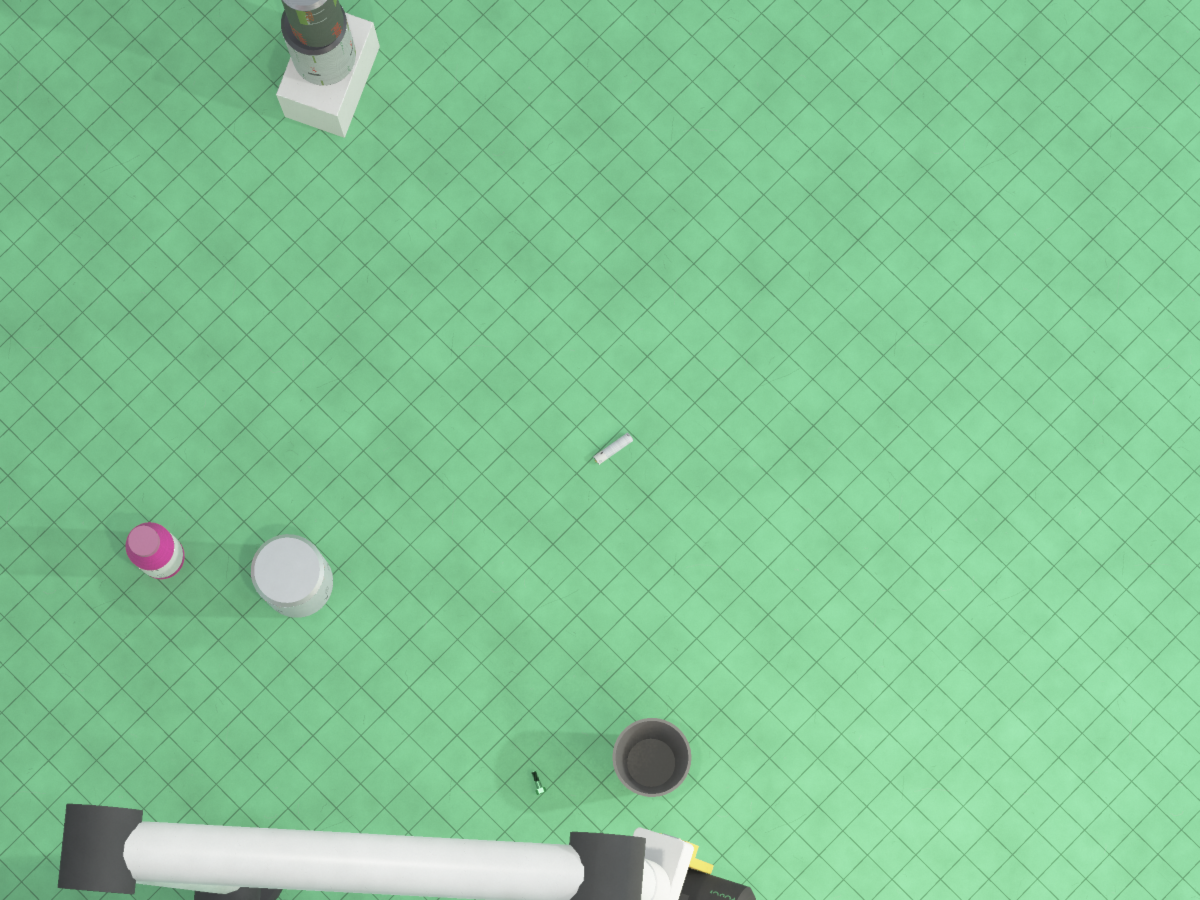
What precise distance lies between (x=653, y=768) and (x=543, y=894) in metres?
0.610

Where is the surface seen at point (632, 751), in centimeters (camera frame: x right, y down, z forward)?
(3.3, 31.0, 333.7)

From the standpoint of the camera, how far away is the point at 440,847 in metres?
2.728

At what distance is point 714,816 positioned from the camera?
333.0 centimetres

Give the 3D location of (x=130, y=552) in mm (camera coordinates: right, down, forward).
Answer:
(-473, 103, 3272)

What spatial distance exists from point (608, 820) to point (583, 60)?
2.638ft

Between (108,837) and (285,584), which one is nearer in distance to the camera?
(108,837)

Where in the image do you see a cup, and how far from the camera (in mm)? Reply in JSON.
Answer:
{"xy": [651, 757], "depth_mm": 3336}

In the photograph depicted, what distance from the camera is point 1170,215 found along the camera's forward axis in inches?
134.81

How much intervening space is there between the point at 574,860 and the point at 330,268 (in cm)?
90.9

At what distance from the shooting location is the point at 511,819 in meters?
3.331

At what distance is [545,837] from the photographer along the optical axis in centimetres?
332.8

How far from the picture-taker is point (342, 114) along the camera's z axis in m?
3.380

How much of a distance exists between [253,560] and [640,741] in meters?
0.439

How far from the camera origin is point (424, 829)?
10.927 ft

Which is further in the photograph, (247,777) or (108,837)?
(247,777)

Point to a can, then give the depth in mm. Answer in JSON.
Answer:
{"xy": [292, 575], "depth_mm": 3261}

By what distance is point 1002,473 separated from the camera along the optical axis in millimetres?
3383
